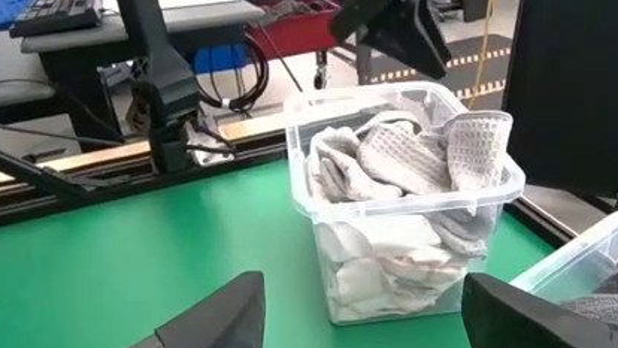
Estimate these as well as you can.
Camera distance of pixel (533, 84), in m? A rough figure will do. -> 2.03 meters
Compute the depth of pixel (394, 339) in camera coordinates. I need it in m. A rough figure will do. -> 0.46 meters
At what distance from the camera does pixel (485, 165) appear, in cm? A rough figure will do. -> 41 centimeters
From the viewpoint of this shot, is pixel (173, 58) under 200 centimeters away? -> yes
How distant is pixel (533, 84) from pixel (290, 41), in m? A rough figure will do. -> 1.58 meters
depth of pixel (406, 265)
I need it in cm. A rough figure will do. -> 43 centimeters
